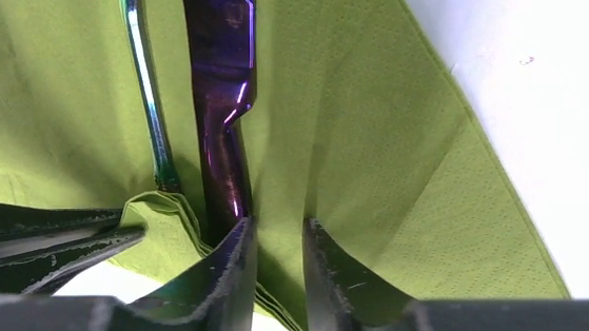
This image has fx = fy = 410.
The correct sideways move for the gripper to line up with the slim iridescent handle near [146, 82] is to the left.
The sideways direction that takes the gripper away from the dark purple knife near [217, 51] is right.
